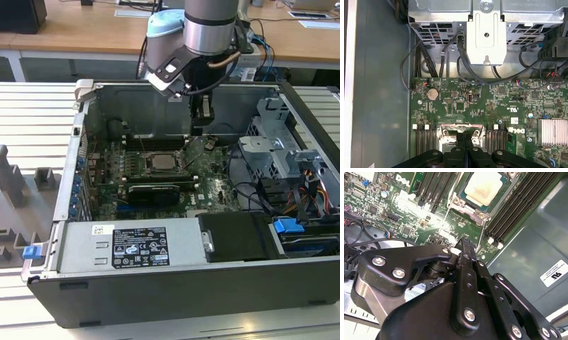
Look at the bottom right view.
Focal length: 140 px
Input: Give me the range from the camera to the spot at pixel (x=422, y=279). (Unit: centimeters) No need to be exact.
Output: It's about 10 cm away.
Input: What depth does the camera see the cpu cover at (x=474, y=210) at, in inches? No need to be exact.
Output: The depth is 8 in.
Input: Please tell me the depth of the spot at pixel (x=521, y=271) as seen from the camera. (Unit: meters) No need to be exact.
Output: The camera is 0.19 m from the spot at pixel (x=521, y=271).
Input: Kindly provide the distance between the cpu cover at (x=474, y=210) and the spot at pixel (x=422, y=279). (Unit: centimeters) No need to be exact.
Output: About 15 cm, straight-line.
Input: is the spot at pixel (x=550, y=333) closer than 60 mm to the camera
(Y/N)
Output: N
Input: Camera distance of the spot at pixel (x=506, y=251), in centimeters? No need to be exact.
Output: 24 cm, roughly.
